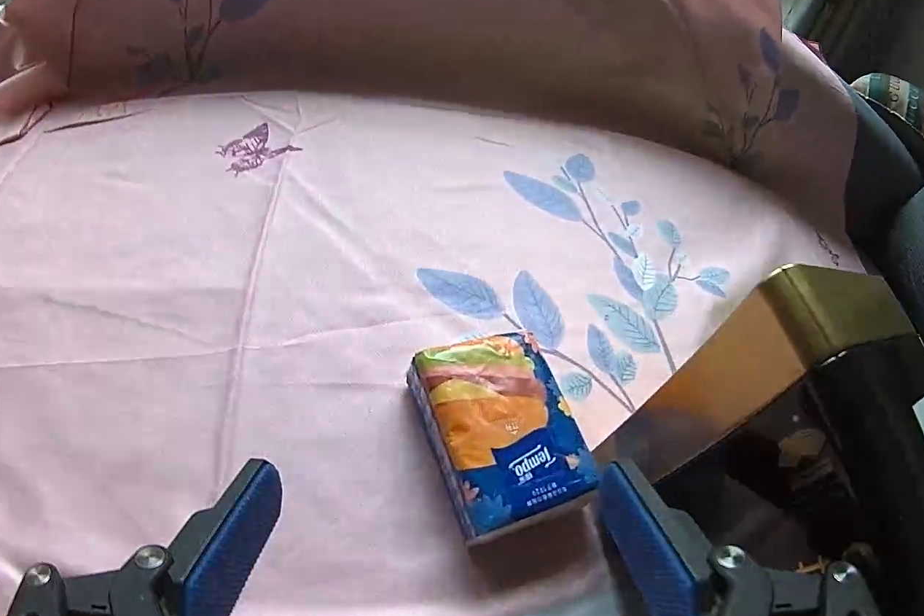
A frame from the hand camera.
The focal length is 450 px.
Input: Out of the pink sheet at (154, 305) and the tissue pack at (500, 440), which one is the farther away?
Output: the pink sheet
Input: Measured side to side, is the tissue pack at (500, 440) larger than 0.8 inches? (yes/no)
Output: yes
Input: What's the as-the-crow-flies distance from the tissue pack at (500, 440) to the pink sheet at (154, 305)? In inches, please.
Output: approx. 6.4 inches
